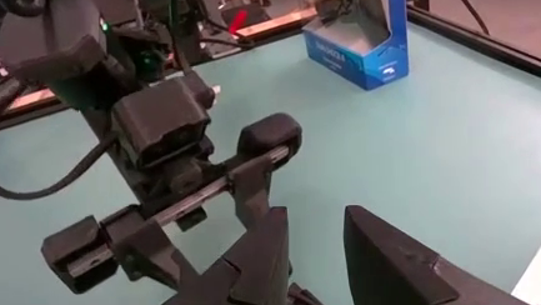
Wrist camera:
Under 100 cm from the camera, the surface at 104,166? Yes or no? yes
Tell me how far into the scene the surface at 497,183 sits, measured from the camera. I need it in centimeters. Looks like 32.4 cm.
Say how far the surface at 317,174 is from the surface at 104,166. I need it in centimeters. approx 26.7 cm
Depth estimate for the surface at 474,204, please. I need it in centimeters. Close to 31.2 cm.
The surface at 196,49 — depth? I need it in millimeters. It's about 684 mm away.
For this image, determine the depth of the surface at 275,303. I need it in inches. Approximately 2.8 in.
